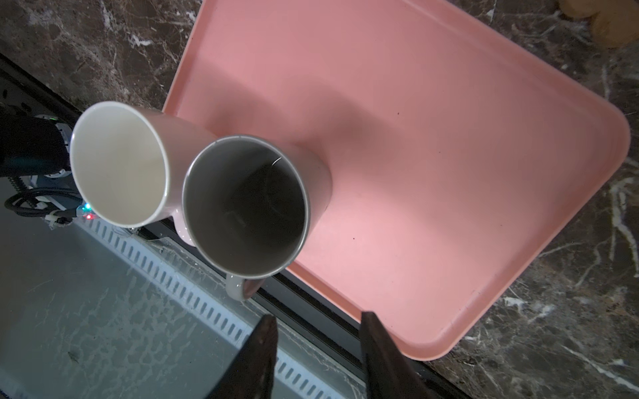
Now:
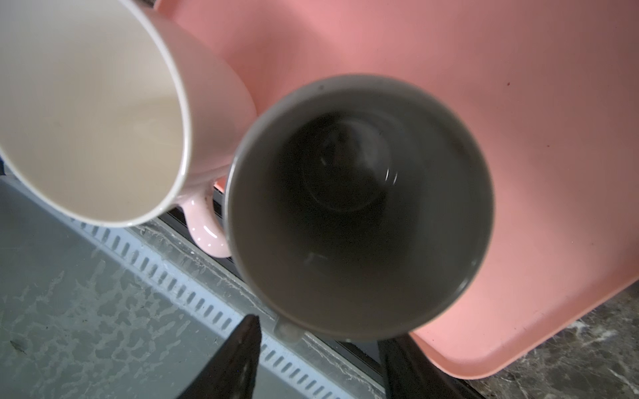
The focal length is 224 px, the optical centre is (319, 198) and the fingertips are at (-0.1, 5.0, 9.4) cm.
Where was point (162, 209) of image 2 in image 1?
[156, 215]
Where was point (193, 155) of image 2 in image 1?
[171, 183]
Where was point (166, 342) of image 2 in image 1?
[179, 344]
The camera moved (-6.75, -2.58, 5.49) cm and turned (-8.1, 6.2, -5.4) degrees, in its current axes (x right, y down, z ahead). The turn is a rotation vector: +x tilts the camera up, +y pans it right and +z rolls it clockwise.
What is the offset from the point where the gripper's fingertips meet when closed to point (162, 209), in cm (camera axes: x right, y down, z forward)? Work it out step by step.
Same point in image 1: (156, 215)
Lens distortion: small
With the camera's turn undone = (156, 215) rotated by (8.1, -6.2, 5.4) degrees = (115, 165)
Parallax in x = 115 - 162 = -47 px
Pixels from centre = 115 - 319 = -204 px
Depth = (focal length * move right - pixels from centre * move ahead) / parallax = (224 * (-6.75) - (-204) * 5.49) / (-47) = (-1512 - (-1119.96)) / (-47) = -392.04 / (-47) = 8.3 cm
Right of the camera = (x - centre x) * depth / focal length = (162 - 319) * 8.3 / 224 = -5.8 cm
Down from the camera = (y - centre y) * depth / focal length = (209 - 198) * 8.3 / 224 = 0.4 cm
Offset = (right, down, depth) - fingertips = (-5.8, 0.4, 8.3) - (-0.1, 5.0, 9.4) = (-5.7, -4.6, -1.1) cm
Between the fingers? no
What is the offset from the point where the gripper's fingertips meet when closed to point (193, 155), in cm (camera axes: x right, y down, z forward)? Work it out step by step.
Same point in image 1: (171, 183)
Lens distortion: small
With the camera's turn undone = (171, 183) rotated by (8.1, -6.2, 5.4) degrees = (133, 131)
Parallax in x = 133 - 193 = -60 px
Pixels from centre = 133 - 319 = -186 px
Depth = (focal length * move right - pixels from centre * move ahead) / parallax = (224 * (-6.75) - (-186) * 5.49) / (-60) = (-1512 - (-1021.14)) / (-60) = -490.86 / (-60) = 8.2 cm
Right of the camera = (x - centre x) * depth / focal length = (193 - 319) * 8.2 / 224 = -4.6 cm
Down from the camera = (y - centre y) * depth / focal length = (155 - 198) * 8.2 / 224 = -1.6 cm
Offset = (right, down, depth) - fingertips = (-4.6, -1.6, 8.2) - (-0.1, 5.0, 9.4) = (-4.5, -6.6, -1.2) cm
Between the fingers? no
